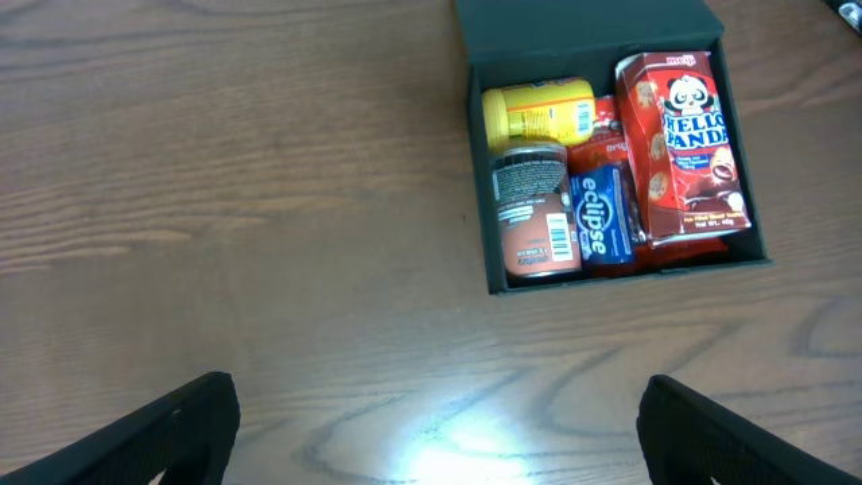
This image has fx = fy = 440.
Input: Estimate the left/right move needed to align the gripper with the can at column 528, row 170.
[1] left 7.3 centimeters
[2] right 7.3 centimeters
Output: [2]
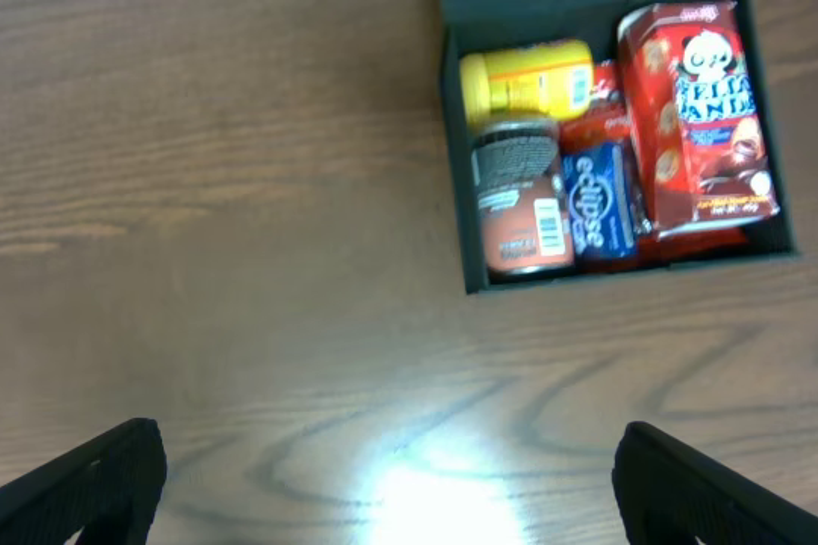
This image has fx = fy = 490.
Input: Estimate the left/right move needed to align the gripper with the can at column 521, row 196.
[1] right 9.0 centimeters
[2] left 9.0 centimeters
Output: [1]
